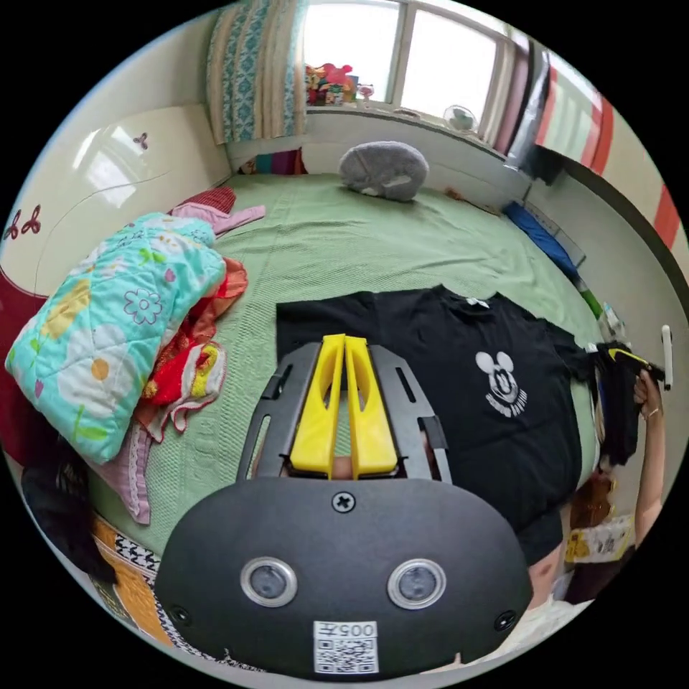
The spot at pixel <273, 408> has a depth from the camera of seventy-seven millimetres.
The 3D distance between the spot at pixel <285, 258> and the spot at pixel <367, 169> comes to six hundred twenty-three millimetres.
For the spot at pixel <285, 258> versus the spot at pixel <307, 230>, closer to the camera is the spot at pixel <285, 258>.
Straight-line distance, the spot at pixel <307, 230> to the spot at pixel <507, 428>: seven hundred nine millimetres.
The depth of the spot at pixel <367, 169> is six hundred fifty-eight millimetres.
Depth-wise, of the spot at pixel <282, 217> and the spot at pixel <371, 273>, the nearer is the spot at pixel <371, 273>.
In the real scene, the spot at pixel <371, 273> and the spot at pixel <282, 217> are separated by four hundred eleven millimetres, point to point.
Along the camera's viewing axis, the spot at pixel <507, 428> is two hundred ninety-three millimetres out.
